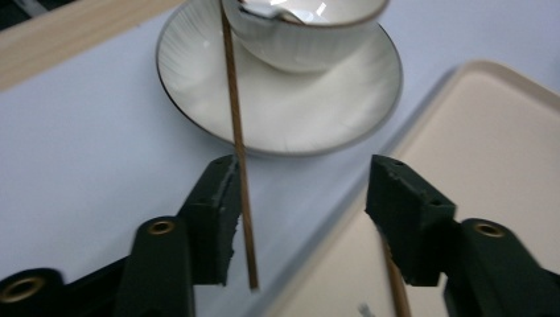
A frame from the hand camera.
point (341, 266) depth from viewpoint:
17 centimetres.
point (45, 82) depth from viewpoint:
22 centimetres.
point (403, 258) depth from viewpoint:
8 centimetres.
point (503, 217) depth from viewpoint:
20 centimetres.
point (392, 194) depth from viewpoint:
8 centimetres.
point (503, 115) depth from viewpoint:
24 centimetres.
